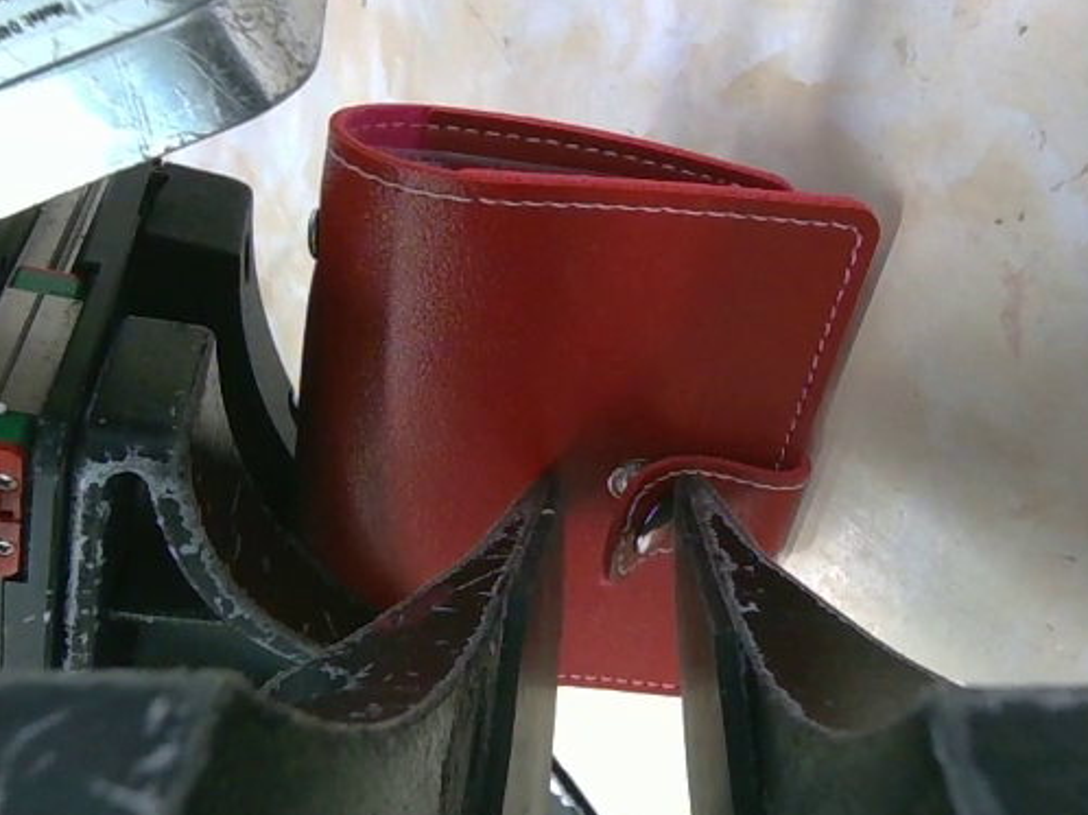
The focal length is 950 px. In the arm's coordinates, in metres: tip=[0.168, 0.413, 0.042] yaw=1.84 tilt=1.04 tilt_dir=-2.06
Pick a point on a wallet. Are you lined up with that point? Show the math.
Wallet: at (588, 287)
Spot straight below the gripper: (619, 494)
Gap right in the image ≈ 0.009 m (as if seen from straight overhead; perspective puts the point's pixel left of the landing spot)
Gap up in the image ≈ 0.036 m
Image right, in the arm's axes = (cos(yaw), sin(yaw)) = (cos(1.84), sin(1.84)) = (-0.266, 0.964)
Image up, in the arm's axes = (-sin(yaw), cos(yaw)) = (-0.964, -0.266)
Move = gap right × image right + gap up × image up = 0.009 × (-0.266, 0.964) + 0.036 × (-0.964, -0.266) = (-0.037, -0.001) m
Target = tip + move = (0.168, 0.413) + (-0.037, -0.001) = (0.131, 0.412) m
Length of the move = √((-0.037)² + (-0.001)²) = 0.037 m
Lined up (within 0.02 m)? 0.037 ≥ 0.02, so no
